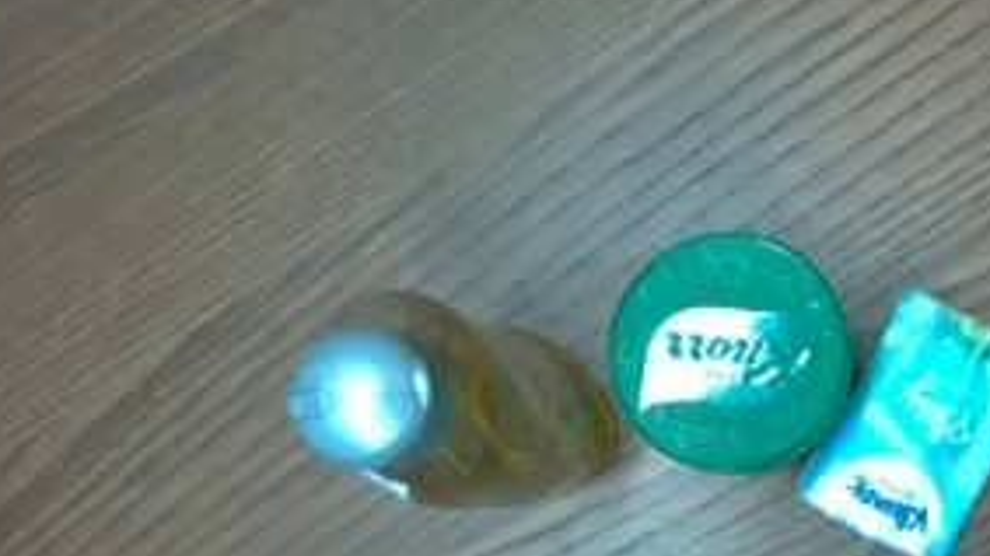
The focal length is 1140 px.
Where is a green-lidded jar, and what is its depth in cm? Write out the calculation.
Pixel: (729, 340)
Edges: (610, 351), (851, 351)
Size in the image = 851 - 610 = 241 px
True size ≈ 6.4 cm
Distance from the camera = focal length * true size / size in the image = 1140 * 6.4 / 241 = 30.3 cm
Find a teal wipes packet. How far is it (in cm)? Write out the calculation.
Pixel: (897, 470)
Edges: (864, 536), (979, 328)
Size in the image = sqrt((979 - 864)^2 + (536 - 328)^2) = 238 px
True size ≈ 7.3 cm
Distance from the camera = focal length * true size / size in the image = 1140 * 7.3 / 238 = 35.0 cm
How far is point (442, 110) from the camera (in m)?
0.408
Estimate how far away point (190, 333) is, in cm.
42.5
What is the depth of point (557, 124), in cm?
40.0
